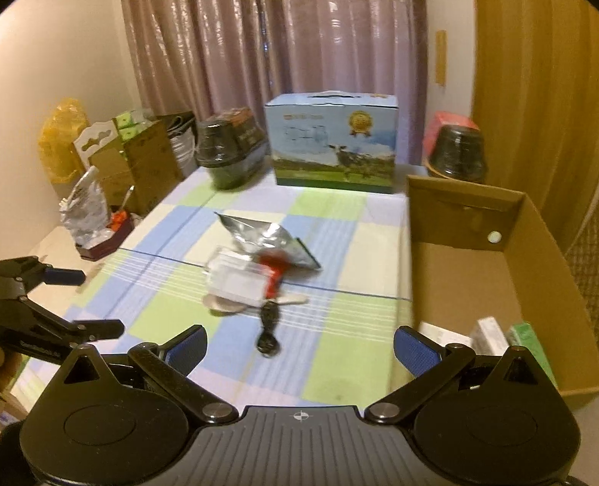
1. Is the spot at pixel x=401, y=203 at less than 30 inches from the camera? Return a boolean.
True
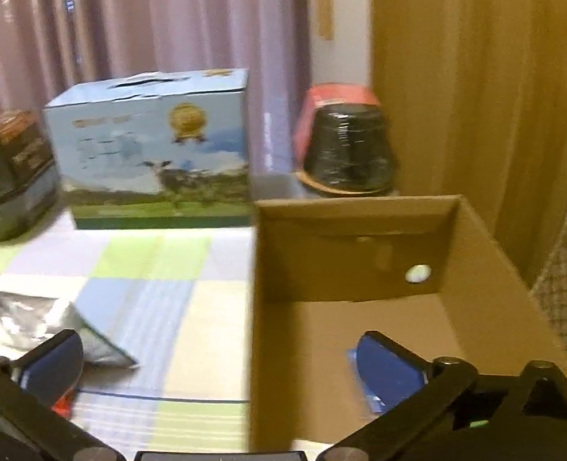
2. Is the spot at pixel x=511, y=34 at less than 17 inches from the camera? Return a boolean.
False
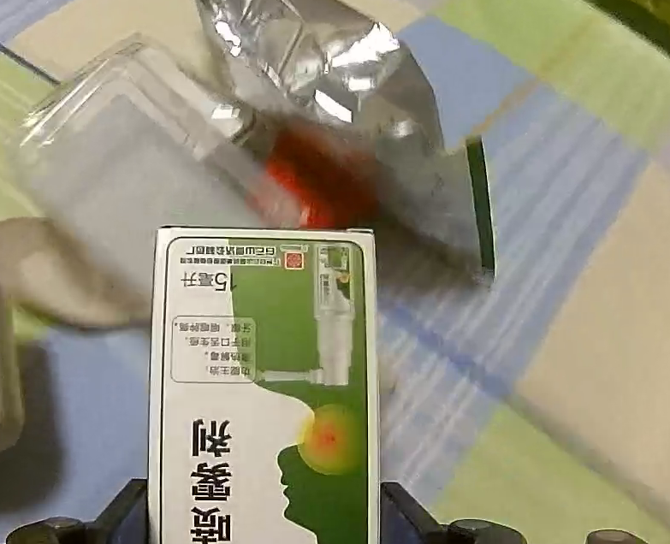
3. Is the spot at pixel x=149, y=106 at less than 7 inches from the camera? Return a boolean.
False
